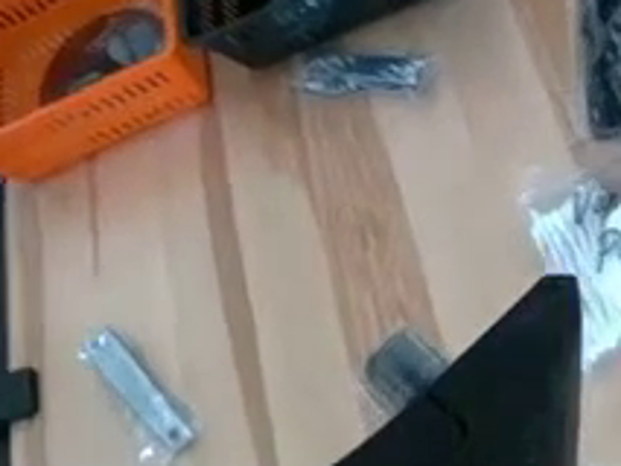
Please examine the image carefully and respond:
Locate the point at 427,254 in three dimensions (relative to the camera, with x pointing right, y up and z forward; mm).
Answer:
(57, -11, 460)

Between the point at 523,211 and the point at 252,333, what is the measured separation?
5.80 inches

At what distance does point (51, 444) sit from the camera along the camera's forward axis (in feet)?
1.72

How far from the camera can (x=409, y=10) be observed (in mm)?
527

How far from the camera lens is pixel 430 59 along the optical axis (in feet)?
1.66

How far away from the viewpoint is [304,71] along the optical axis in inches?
21.33

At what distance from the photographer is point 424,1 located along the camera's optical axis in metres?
0.53

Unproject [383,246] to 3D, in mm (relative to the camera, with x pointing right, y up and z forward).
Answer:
(37, -6, 474)

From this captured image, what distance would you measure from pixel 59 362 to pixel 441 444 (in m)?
0.50

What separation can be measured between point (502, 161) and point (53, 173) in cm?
27.9

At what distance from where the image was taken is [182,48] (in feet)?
1.74

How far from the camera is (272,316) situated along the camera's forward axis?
1.606 ft

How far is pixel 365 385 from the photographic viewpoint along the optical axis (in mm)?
449

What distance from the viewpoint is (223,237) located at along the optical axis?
525 millimetres

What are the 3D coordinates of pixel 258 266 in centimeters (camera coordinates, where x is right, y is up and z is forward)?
(-2.4, -1.6, 50.7)

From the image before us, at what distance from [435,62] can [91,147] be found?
20.8 centimetres

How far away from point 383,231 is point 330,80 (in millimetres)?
101

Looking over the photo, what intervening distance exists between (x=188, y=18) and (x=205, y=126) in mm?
64
